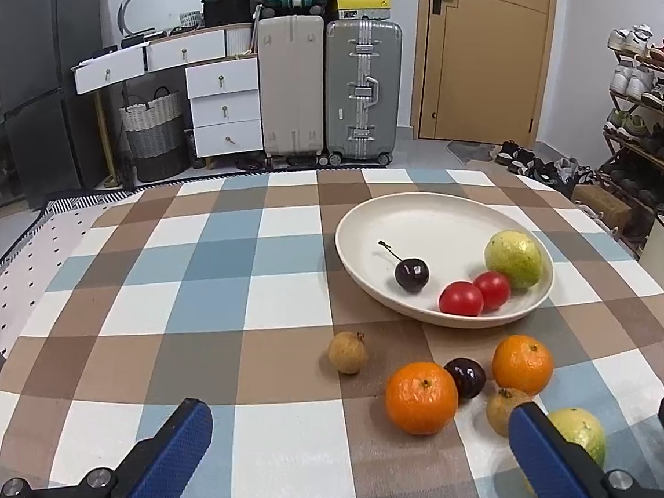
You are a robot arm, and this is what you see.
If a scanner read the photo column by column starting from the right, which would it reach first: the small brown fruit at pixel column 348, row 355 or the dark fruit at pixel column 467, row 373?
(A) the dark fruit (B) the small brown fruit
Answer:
(A) the dark fruit
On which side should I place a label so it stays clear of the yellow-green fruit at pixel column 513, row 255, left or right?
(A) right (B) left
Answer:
(B) left
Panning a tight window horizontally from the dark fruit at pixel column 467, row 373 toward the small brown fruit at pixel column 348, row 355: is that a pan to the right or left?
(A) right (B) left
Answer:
(B) left
